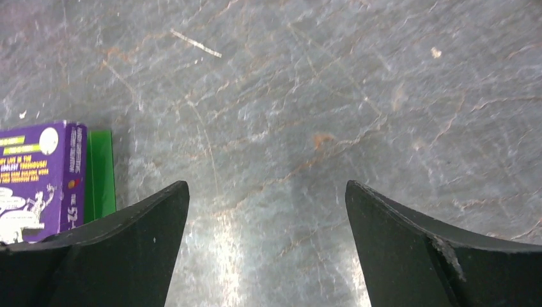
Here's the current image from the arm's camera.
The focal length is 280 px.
### What depth does the camera see point column 169, row 98 at? Reply in plain English.
289 mm or so.

### What depth would a depth sensor at the camera report for point column 384, row 119? Reply in plain English.
Point column 384, row 119 sits about 242 mm away.

### What's the camera's distance to point column 406, row 89? Reply in plain English.
241 mm, roughly.

### does the camera sit more than 100 mm from point column 540, row 141
Yes or no?
yes

### Say which is nearer to the lens: point column 438, row 96 or point column 183, row 207. Reply in plain English.
Point column 183, row 207, I think.

### How much is the distance from point column 352, row 169 to point column 406, row 89? Reply in plain English.
Roughly 84 mm.

### What distance is point column 352, row 169 from the camera at? Reply in plain English.
Close to 242 mm.

### From point column 183, row 207, how far is point column 384, row 119? Reply in plain English.
roughly 186 mm

